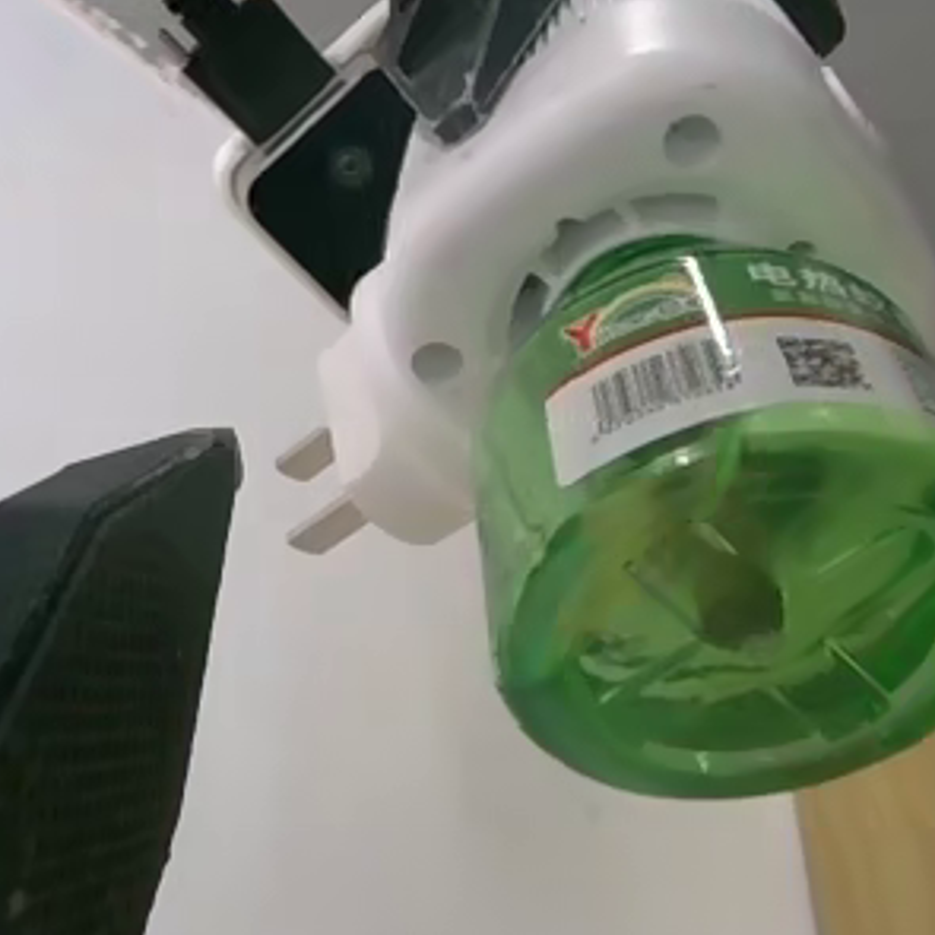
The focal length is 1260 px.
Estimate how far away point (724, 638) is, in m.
0.10
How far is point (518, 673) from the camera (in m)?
0.10
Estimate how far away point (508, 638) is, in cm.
9.7
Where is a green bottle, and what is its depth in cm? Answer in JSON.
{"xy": [759, 553], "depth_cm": 9.7}
